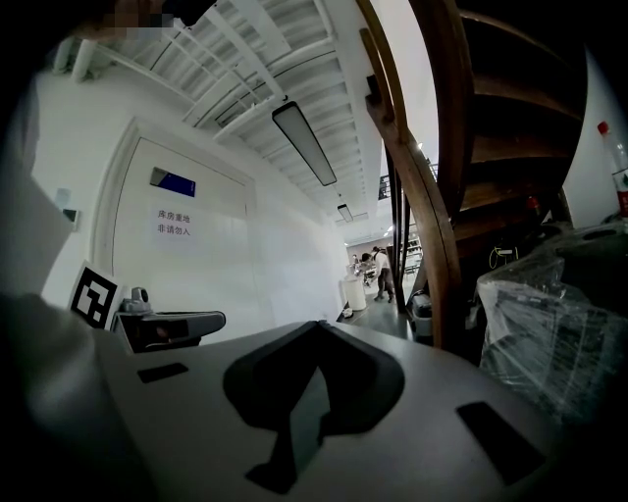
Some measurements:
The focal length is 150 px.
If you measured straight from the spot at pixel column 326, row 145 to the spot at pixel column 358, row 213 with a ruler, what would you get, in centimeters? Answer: roughly 296.7 centimeters
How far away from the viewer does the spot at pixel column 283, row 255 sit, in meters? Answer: Close to 1.544 meters.
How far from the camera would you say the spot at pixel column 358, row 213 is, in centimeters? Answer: Around 430.9 centimeters.
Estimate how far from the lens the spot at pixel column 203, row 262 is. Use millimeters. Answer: The spot at pixel column 203, row 262 sits about 736 millimeters away.
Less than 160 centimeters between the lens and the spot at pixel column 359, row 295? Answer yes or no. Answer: no
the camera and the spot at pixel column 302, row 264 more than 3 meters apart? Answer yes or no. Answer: no
